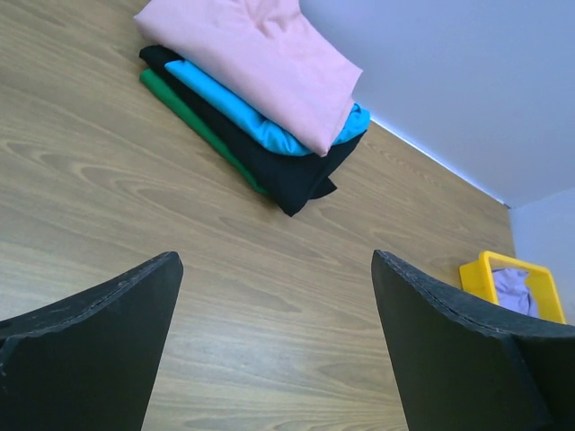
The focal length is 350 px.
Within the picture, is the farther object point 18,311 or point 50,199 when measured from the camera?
point 50,199

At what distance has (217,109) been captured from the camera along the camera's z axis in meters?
0.408

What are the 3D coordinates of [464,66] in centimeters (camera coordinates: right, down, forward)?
(27.2, -23.9, 54.2)

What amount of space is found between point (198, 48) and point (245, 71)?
0.058 metres

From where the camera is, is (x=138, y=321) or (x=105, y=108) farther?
(x=105, y=108)

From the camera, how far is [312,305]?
449 millimetres

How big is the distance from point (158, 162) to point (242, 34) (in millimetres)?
187

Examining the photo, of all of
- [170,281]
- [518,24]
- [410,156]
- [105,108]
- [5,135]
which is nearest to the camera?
[170,281]

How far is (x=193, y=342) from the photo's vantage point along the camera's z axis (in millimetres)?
356

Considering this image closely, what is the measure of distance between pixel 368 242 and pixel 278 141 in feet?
0.753

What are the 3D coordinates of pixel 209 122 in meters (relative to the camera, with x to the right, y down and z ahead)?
(-0.095, -0.117, 0.417)

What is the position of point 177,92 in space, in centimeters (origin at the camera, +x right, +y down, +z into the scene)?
(-13.3, -15.1, 41.4)

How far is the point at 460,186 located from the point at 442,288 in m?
0.740

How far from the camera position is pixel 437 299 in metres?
0.092

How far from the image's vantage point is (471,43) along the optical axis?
0.506 meters

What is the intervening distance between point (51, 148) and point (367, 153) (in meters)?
0.464

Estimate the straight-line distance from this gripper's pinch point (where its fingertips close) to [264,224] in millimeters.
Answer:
302

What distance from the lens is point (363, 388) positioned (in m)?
0.448

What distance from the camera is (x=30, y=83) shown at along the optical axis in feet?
1.156

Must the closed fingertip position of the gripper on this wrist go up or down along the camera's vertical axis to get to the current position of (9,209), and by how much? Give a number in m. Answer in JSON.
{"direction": "up", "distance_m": 0.026}

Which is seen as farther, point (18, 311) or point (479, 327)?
point (18, 311)

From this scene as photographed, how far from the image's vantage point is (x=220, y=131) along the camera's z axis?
0.416 metres

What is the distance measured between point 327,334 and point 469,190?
0.524m

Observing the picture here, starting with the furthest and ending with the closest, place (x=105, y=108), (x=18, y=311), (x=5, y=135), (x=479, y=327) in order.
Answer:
(x=105, y=108) > (x=5, y=135) > (x=18, y=311) > (x=479, y=327)

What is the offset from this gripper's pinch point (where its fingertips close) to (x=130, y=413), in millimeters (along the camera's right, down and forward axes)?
(-42, 42, -45)

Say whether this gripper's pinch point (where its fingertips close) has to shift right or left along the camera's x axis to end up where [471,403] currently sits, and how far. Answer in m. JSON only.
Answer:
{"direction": "right", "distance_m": 0.044}

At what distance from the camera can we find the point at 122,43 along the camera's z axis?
1.397 feet
